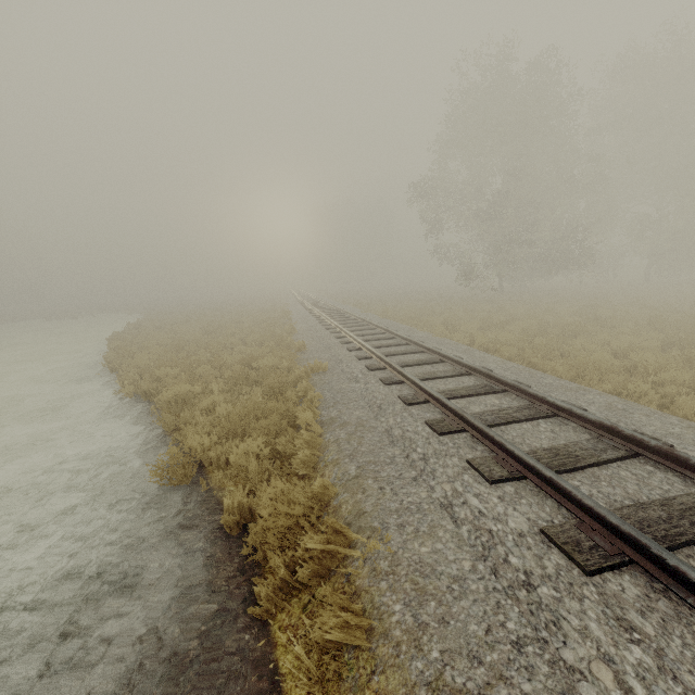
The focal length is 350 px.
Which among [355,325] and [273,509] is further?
[355,325]

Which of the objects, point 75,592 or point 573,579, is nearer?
point 573,579

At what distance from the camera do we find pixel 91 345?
68.0 ft

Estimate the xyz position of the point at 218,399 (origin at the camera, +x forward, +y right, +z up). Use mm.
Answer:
(7789, -2884, -1156)

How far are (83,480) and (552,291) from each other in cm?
3179

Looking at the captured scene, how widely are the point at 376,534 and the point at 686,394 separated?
7177 mm

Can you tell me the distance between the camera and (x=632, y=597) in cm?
244

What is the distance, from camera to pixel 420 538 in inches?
130

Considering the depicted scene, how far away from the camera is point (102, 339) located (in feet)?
75.9

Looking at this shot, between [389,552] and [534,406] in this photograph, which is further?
[534,406]

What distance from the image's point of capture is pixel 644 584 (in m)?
2.53

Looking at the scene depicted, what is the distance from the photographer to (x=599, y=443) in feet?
14.4

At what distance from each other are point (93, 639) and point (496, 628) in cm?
357

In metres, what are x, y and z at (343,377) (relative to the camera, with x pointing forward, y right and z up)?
(8.67, -0.09, -0.75)

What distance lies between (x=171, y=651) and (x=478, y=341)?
1044 centimetres

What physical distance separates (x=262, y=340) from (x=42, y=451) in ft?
27.9

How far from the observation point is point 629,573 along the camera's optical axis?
2625mm

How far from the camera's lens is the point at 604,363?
816 cm

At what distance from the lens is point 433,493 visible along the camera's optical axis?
3951 millimetres

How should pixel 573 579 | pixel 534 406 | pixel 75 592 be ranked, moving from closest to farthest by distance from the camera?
pixel 573 579 → pixel 75 592 → pixel 534 406

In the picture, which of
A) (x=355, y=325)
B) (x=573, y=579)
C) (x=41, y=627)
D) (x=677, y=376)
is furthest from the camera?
(x=355, y=325)

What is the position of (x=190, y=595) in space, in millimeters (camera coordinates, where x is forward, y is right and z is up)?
(3539, -1598, -2527)
